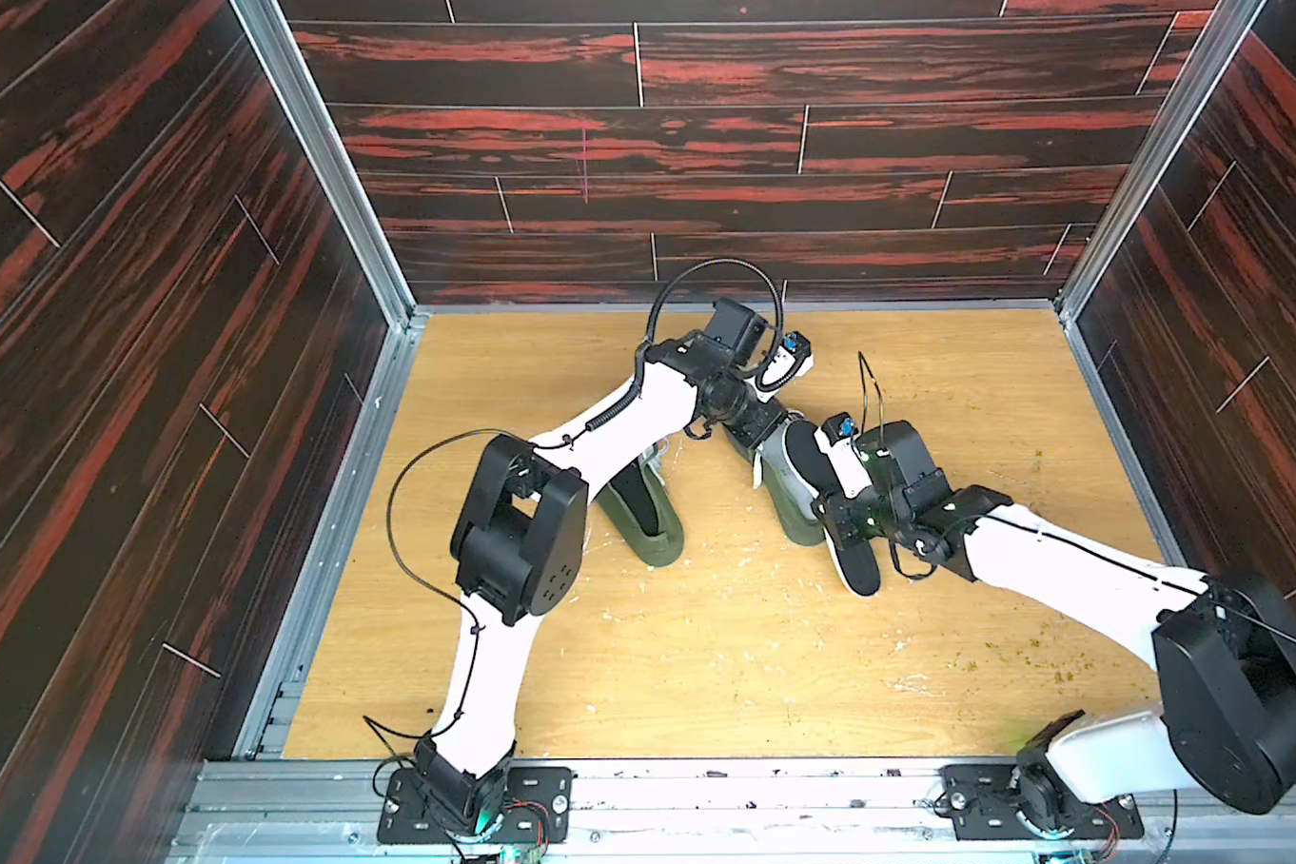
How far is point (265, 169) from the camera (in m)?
0.90
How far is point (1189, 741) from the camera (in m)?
0.46
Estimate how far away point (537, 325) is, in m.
1.20
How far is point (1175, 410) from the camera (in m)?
0.99
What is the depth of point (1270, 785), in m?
0.42
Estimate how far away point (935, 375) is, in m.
1.14
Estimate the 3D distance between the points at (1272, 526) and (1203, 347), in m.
0.24
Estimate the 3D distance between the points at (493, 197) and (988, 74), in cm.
72.1
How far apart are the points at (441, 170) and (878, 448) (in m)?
0.76
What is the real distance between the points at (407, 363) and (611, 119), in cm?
54.2
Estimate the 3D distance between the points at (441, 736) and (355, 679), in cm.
27.3
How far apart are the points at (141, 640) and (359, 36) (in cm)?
72.9
